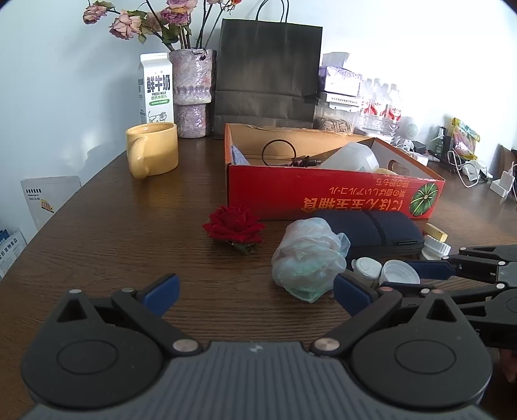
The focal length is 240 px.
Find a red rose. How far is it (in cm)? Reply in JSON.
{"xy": [234, 225], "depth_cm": 23.0}
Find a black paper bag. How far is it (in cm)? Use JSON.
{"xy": [268, 69], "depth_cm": 51.7}
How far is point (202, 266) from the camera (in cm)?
22.0
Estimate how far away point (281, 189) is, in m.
0.26
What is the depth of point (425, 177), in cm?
33.1
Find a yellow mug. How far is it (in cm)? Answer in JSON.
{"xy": [152, 150], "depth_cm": 35.8}
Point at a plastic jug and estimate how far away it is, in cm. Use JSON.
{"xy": [351, 157], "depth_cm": 31.7}
